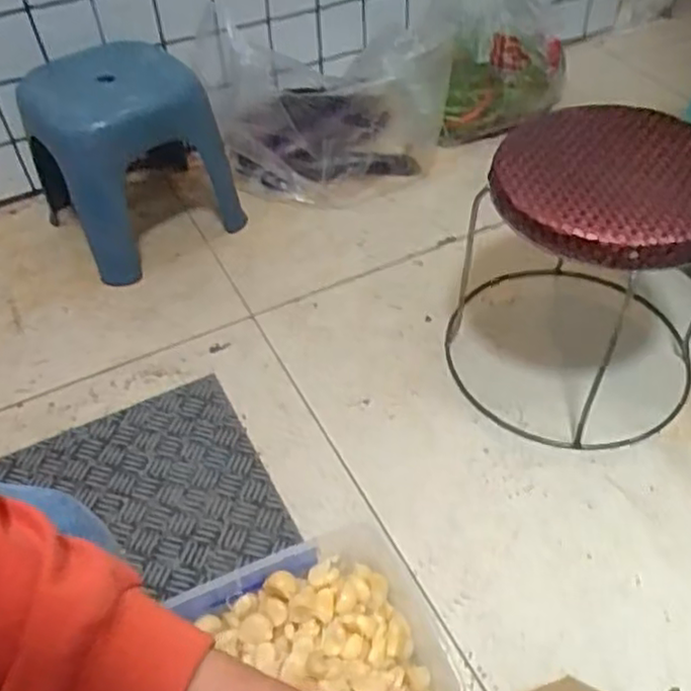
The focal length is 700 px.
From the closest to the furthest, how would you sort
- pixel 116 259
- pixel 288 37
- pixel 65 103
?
1. pixel 65 103
2. pixel 116 259
3. pixel 288 37

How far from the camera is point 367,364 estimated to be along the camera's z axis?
39.35 inches

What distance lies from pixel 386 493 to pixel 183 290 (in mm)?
488

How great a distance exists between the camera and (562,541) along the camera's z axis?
822 millimetres

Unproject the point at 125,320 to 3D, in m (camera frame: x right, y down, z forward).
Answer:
(-0.339, -0.039, 1.094)

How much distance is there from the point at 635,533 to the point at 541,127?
50.6cm

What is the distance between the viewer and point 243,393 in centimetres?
98.8

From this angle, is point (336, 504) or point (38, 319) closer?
point (336, 504)

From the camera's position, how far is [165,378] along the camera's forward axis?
1011 mm

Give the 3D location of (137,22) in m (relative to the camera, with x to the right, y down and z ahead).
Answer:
(-0.334, -0.517, 1.148)

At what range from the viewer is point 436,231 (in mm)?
1212

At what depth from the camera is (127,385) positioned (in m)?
1.004

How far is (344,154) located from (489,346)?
0.480 metres

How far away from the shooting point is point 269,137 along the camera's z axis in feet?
3.993

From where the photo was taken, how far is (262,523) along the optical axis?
856 millimetres

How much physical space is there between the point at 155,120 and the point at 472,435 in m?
0.650

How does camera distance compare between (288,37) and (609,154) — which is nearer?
(609,154)

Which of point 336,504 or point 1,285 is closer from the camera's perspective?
point 336,504

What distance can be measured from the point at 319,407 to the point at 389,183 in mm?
523

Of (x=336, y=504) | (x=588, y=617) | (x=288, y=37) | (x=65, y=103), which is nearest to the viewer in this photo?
(x=588, y=617)

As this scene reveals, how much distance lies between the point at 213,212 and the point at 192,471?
21.00 inches

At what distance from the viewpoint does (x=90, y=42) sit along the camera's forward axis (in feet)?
3.693

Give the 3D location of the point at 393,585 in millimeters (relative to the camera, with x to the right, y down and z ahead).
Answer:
(50, 254, 735)
